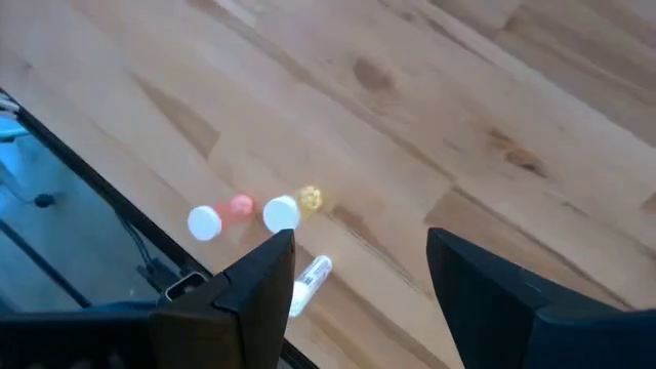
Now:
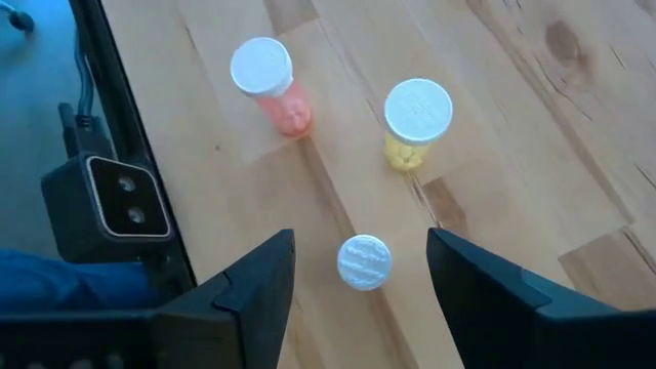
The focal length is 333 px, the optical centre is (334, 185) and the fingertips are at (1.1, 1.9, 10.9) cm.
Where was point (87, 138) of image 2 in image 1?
[159, 277]
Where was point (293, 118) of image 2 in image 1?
[242, 210]
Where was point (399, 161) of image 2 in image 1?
[310, 206]
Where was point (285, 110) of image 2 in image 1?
[236, 208]
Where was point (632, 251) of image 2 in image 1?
[462, 198]
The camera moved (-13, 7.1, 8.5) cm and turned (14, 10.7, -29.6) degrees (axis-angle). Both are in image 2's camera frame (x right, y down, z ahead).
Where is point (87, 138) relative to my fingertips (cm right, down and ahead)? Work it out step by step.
Match in image 1: (159, 277)
Lens distortion: small
Corrected for the turn = (159, 277) rotated by (-14, -10.7, 29.6) degrees = (3, 245)
Parallax in y = 245 - 138 = 107 px
Pixels from centre = 245 - 185 = 60 px
Depth = (focal length * move down - pixels from centre * move ahead) / parallax = (333 * 7.1 - 60 * 8.5) / 107 = (2364.3 - 510) / 107 = 1854.3 / 107 = 17.3 cm
Right of the camera ~ -13.0 cm
Down from the camera ~ -2.4 cm
From the fingertips = (right, down, depth) - fingertips = (-13.0, -2.4, 17.3) - (1.1, 1.9, 10.9) = (-14.1, -4.3, 6.4) cm
Is that point where the fingertips would close? no
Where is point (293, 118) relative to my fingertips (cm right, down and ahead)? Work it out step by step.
Match in image 1: (242, 210)
Lens distortion: small
Corrected for the turn = (242, 210) rotated by (-14, -10.7, 29.6) degrees = (147, 224)
Parallax in x = 147 - 293 = -146 px
Pixels from centre = 147 - 334 = -187 px
Depth = (focal length * move right - pixels from centre * move ahead) / parallax = (333 * (-13) - (-187) * 8.5) / (-146) = (-4329 - (-1589.5)) / (-146) = -2739.5 / (-146) = 18.8 cm
Right of the camera = (x - centre x) * depth / focal length = (293 - 334) * 18.8 / 333 = -2.3 cm
Down from the camera = (y - centre y) * depth / focal length = (118 - 185) * 18.8 / 333 = -3.8 cm
From the fingertips = (right, down, depth) - fingertips = (-2.3, -3.8, 18.8) - (1.1, 1.9, 10.9) = (-3.4, -5.7, 7.9) cm
Is that point where the fingertips would close? no
